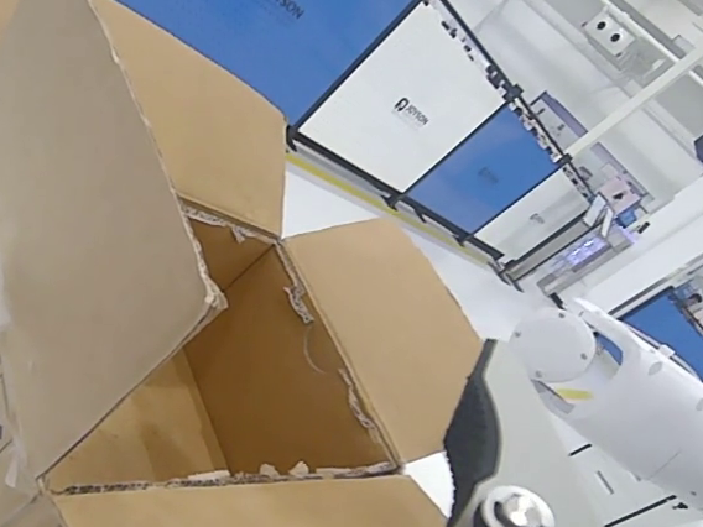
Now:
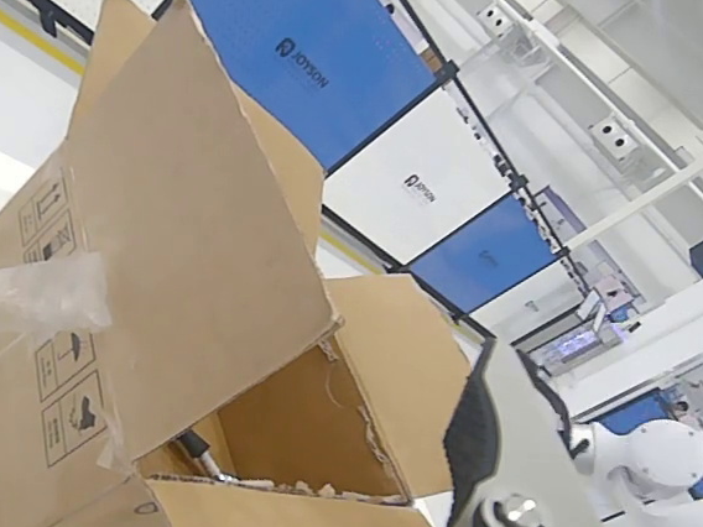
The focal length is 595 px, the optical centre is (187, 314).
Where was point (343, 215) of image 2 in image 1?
[335, 150]
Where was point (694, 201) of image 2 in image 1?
[696, 90]
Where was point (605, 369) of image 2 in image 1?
[617, 273]
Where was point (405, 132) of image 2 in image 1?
[390, 54]
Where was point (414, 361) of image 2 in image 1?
[399, 315]
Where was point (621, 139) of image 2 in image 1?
[617, 33]
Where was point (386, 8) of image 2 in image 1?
out of view
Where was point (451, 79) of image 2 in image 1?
out of view
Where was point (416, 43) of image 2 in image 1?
out of view
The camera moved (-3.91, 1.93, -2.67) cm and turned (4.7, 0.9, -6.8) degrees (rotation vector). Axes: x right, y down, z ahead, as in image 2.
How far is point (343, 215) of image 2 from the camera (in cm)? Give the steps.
Match in image 1: (335, 150)
Lens distortion: small
Without the rotation = (335, 150) rotated by (-4.7, -0.9, 6.8) degrees = (338, 219)
Parallax in x = 338 - 343 = -5 px, too small to triangulate
Depth by eye ≈ 371.9 cm
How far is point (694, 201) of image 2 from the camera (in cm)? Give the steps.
Match in image 1: (696, 90)
Lens distortion: too large to triangulate
Depth by eye ≈ 516.0 cm
